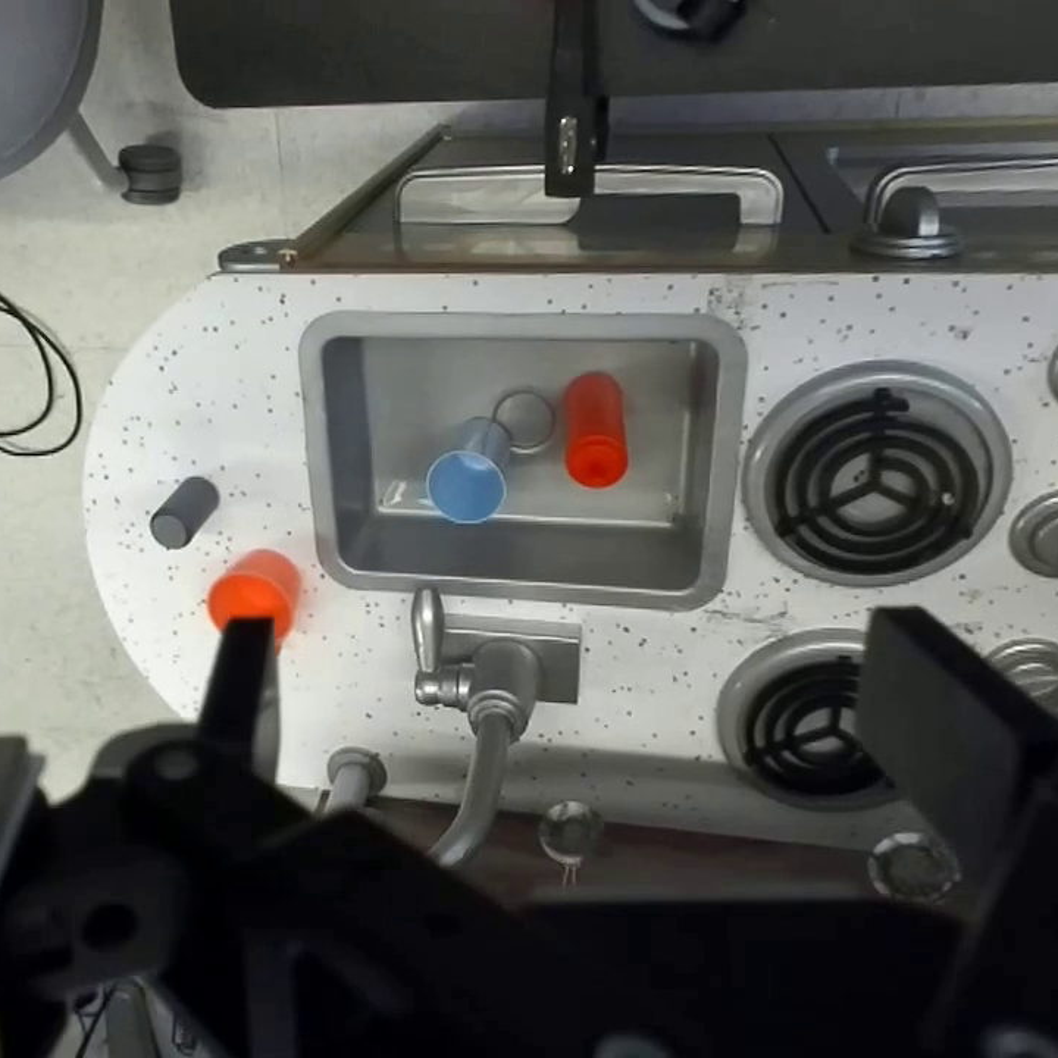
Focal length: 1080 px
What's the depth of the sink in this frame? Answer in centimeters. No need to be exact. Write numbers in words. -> Sixty-seven centimetres
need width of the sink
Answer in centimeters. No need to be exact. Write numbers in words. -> Seventeen centimetres
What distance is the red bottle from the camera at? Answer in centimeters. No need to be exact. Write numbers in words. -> Fifty-nine centimetres
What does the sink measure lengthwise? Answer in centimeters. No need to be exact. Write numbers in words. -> Twenty-six centimetres
